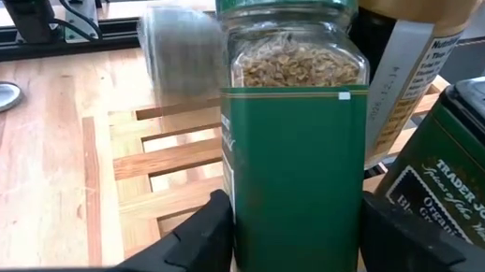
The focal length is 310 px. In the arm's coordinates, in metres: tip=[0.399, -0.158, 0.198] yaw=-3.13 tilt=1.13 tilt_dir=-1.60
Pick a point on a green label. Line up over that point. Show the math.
Green label: at (292, 127)
Where the gripper would land: (294, 209)
Offset right in the picture ≈ -0.007 m
Offset up in the picture ≈ 0.001 m
Picture right, in the arm's axes = (cos(yaw), sin(yaw)) = (cos(-3.13), sin(-3.13)) = (-1.000, -0.012)
Picture up, in the arm's axes = (-sin(yaw), cos(yaw)) = (0.012, -1.000)
Move = offset right × picture right + offset up × picture up = -0.007 × (-1.000, -0.012) + 0.001 × (0.012, -1.000) = (0.007, -0.001) m
Goal = tip + move = (0.399, -0.158) + (0.007, -0.001) = (0.406, -0.159) m
Distance to move = √(0.007² + (-0.001)²) = 0.007 m
Lined up already (within 0.02 m)? 0.007 < 0.02, so yes
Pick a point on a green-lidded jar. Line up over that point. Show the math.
Green-lidded jar: at (295, 93)
Where the gripper would land: (294, 209)
Offset right in the picture ≈ -0.007 m
Offset up in the picture ≈ 0.006 m
Picture right, in the arm's axes = (cos(yaw), sin(yaw)) = (cos(-3.13), sin(-3.13)) = (-1.000, -0.012)
Picture up, in the arm's axes = (-sin(yaw), cos(yaw)) = (0.012, -1.000)
Move = offset right × picture right + offset up × picture up = -0.007 × (-1.000, -0.012) + 0.006 × (0.012, -1.000) = (0.007, -0.006) m
Goal = tip + move = (0.399, -0.158) + (0.007, -0.006) = (0.406, -0.164) m
Distance to move = √(0.007² + (-0.006)²) = 0.009 m
Lined up already (within 0.02 m)? 0.009 < 0.02, so yes
